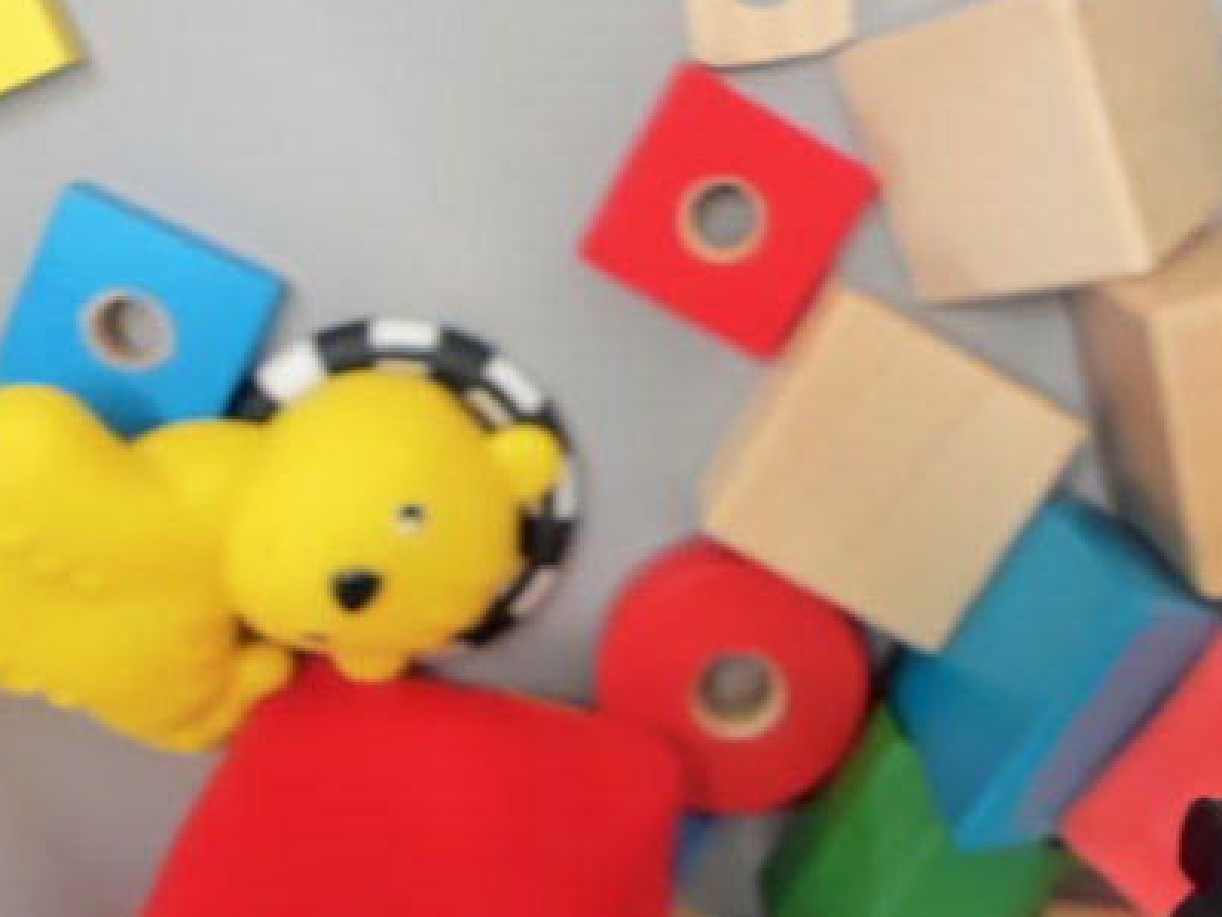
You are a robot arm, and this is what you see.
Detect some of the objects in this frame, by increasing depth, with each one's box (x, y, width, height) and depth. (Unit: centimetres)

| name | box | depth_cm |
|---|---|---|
| blue square block | [892, 498, 327, 352] | 21.6 |
| natural wooden block | [700, 290, 385, 361] | 24.1 |
| red wooden block | [580, 67, 294, 288] | 24.7 |
| black white striped ring | [235, 318, 345, 342] | 24.7 |

